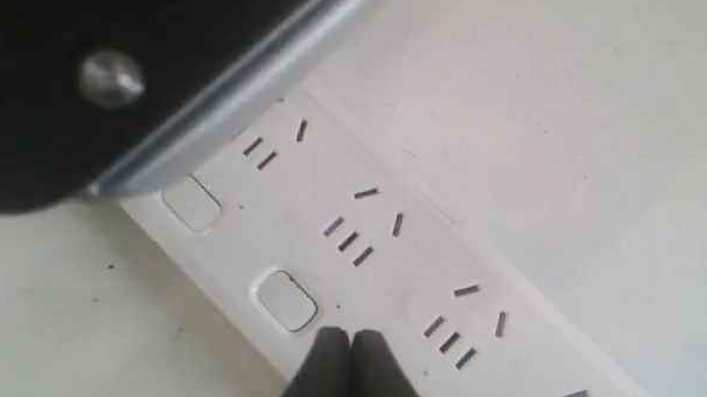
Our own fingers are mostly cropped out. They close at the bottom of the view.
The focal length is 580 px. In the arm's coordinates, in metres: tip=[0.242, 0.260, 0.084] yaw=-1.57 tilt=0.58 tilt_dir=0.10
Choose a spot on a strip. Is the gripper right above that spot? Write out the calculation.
Strip: at (485, 338)
Spot straight below the gripper: (359, 386)
Error right in the picture: about 0.039 m
Error up in the picture: about 0.016 m
Picture right, in the arm's axes = (cos(yaw), sin(yaw)) = (cos(-1.57), sin(-1.57)) = (0.001, -1.000)
Picture up, in the arm's axes = (-sin(yaw), cos(yaw)) = (1.000, 0.001)
Move = error right * picture right + error up * picture up = 0.039 * (0.001, -1.000) + 0.016 * (1.000, 0.001) = (0.016, -0.039) m
Target = tip + move = (0.242, 0.260) + (0.016, -0.039) = (0.258, 0.221) m
Length of the move = sqrt(0.016^2 + (-0.039)^2) = 0.042 m
Lined up (within 0.02 m)? 0.042 >= 0.02, so no
